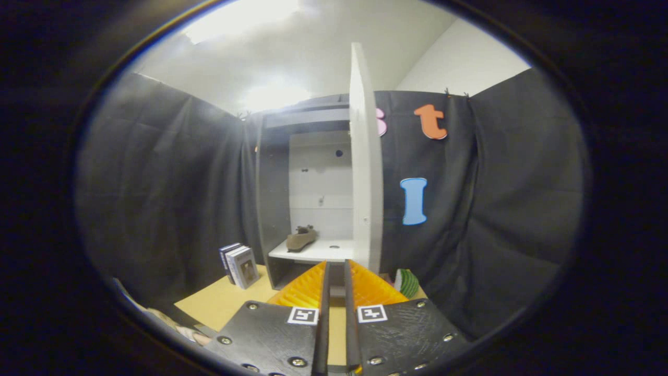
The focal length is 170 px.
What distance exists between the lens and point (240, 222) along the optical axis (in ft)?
3.822

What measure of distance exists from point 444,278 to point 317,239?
92.5cm

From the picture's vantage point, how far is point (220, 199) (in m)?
0.990

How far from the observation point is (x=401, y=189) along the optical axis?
93.4cm

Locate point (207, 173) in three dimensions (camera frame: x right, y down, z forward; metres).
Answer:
(-0.861, -0.161, 0.882)

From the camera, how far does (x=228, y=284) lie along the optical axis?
0.686 m

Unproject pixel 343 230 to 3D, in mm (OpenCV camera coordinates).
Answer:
(24, 211, 866)

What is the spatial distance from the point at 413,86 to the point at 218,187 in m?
2.200

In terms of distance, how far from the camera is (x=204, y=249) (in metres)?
0.781

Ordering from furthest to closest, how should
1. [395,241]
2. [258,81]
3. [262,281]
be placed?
[258,81] → [395,241] → [262,281]

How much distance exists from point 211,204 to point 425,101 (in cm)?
157.3

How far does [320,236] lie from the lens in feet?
2.766

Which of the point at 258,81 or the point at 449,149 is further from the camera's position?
the point at 258,81

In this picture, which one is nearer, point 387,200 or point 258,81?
point 387,200

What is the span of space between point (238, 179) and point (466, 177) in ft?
5.152

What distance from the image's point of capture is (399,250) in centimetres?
96.9

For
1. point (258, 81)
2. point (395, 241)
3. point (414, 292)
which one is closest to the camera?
point (414, 292)

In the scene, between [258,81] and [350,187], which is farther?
[258,81]

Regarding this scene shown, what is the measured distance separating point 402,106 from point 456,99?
39.1cm

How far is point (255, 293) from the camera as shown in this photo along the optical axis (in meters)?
0.662

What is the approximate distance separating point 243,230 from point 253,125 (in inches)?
37.92

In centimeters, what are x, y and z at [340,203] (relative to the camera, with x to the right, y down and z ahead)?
(0.7, 5.2, 86.0)

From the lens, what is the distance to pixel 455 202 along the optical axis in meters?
0.815
